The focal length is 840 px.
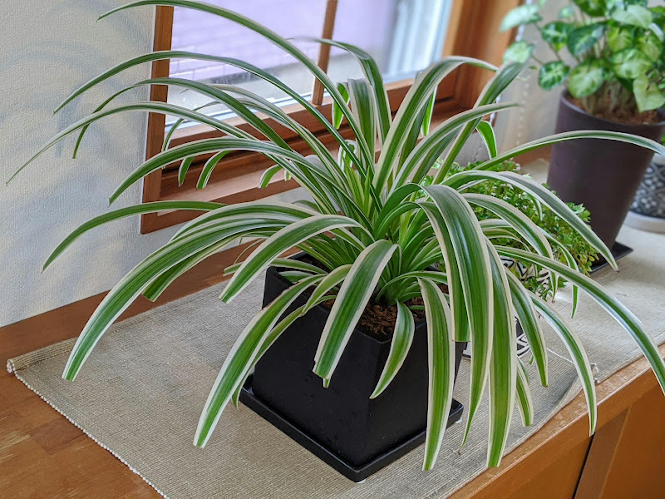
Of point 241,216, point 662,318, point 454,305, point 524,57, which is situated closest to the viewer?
point 454,305

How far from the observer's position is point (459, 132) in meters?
0.97

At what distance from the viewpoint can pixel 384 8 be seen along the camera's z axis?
163cm

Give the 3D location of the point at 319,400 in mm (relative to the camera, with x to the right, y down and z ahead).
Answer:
(-15, 166, 925)

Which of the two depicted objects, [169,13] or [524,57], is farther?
[524,57]

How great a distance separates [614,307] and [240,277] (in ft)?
1.19

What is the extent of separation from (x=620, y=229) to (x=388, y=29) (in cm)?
62

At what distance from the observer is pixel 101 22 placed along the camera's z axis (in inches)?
39.9

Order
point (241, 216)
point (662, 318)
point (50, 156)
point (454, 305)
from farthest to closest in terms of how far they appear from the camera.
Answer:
point (662, 318), point (50, 156), point (241, 216), point (454, 305)

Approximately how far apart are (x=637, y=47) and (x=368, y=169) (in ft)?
2.54

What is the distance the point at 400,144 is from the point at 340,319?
0.23 m

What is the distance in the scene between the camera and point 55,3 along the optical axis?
96 cm

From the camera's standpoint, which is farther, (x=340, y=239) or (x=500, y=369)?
(x=340, y=239)

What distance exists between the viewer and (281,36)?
90 cm

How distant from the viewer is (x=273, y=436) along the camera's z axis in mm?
991

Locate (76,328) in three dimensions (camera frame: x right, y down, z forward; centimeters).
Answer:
(-34, 11, 112)

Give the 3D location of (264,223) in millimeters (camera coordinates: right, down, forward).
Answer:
(-67, -26, 830)

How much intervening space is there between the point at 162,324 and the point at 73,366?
43 centimetres

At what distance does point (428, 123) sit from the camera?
1.05m

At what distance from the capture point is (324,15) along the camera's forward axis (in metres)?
1.43

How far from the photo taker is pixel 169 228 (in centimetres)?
123

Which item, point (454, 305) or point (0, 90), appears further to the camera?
point (0, 90)

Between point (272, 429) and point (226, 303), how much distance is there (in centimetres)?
36
